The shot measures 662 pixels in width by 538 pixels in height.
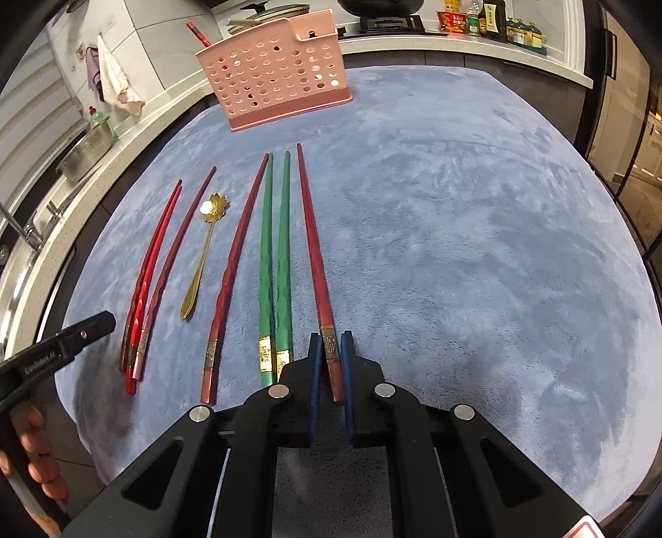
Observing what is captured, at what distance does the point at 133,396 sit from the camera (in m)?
0.134

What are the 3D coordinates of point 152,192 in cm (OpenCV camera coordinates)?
(-26.3, -12.6, 29.2)

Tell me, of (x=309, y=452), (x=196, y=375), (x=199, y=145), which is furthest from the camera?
(x=199, y=145)

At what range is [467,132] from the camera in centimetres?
20.3

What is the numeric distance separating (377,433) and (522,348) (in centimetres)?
9.3

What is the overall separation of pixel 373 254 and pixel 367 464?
0.114 metres

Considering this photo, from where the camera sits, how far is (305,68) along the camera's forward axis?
0.794 feet

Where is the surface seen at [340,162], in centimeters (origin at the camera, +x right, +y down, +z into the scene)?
(0.7, -10.2, 20.9)

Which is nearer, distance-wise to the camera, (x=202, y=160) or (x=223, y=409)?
(x=223, y=409)

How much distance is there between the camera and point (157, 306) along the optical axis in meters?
0.171

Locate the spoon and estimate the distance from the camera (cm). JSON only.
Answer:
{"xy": [203, 257], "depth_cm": 18.5}

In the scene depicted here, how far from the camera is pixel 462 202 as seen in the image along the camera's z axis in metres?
0.157

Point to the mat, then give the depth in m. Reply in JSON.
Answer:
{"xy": [455, 248], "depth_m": 0.140}

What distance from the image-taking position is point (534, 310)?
10.8 centimetres

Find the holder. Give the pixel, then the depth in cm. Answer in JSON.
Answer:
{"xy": [272, 70], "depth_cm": 24.0}

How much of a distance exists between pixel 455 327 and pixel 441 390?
0.032 m

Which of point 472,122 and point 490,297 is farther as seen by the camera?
point 472,122

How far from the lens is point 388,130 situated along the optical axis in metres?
0.225

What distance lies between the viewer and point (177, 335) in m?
0.153

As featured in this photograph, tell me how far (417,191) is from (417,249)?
0.053 m
